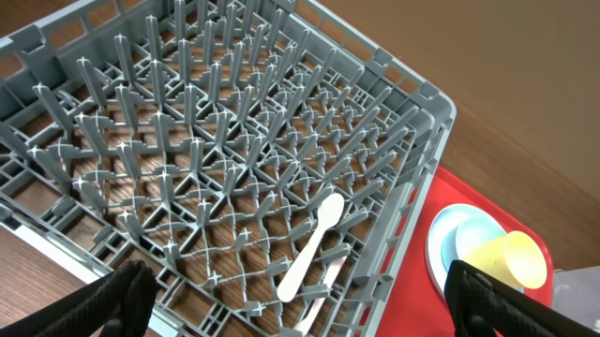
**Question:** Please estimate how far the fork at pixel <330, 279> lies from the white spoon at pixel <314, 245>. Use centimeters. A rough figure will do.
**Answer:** around 4 centimeters

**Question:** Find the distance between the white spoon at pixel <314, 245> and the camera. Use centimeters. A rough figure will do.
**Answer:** around 38 centimeters

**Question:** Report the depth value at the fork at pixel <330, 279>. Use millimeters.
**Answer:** around 371 millimeters

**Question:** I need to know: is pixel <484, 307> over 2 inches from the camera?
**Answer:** yes

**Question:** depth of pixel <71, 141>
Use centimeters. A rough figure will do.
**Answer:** around 38 centimeters

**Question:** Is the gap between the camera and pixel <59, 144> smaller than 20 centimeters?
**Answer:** no

